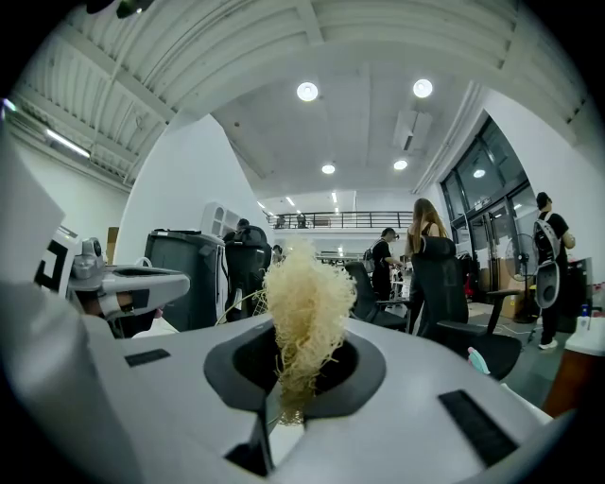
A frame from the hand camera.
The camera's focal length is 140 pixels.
is the camera less than 9 meters away from the spot at pixel <310, 136>
True or false?
Answer: true
Report the depth value at the spot at pixel <393, 146>. In m, please.
Answer: 3.89 meters
Camera-to-spot at pixel <248, 233> range in m?
Answer: 1.06 meters
Which one is closer to the lens, the spot at pixel <306, 129> or the spot at pixel <213, 310>, in this image?
Answer: the spot at pixel <213, 310>
Under 2.5 meters from the camera, the spot at pixel <238, 285>? True or false?
Answer: true
Distance of the spot at pixel <283, 157> from the lens in m?
Answer: 5.38 meters
